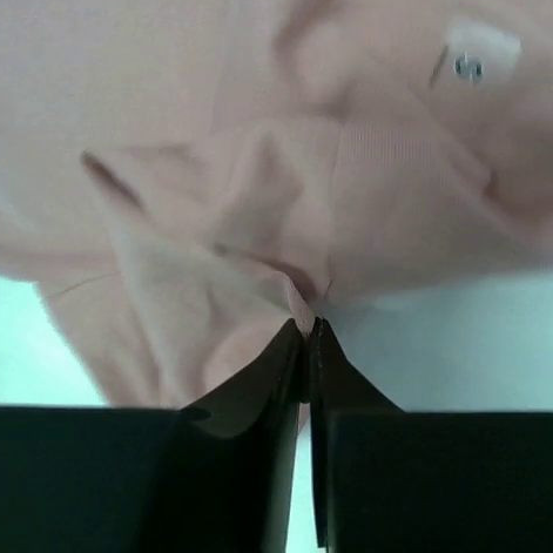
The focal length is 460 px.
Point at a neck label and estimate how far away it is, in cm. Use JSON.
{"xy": [478, 48], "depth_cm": 12.3}
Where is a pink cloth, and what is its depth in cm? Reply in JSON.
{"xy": [304, 297], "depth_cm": 16.4}
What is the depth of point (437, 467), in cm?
3.1
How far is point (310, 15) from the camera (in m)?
0.13
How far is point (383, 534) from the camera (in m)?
0.03
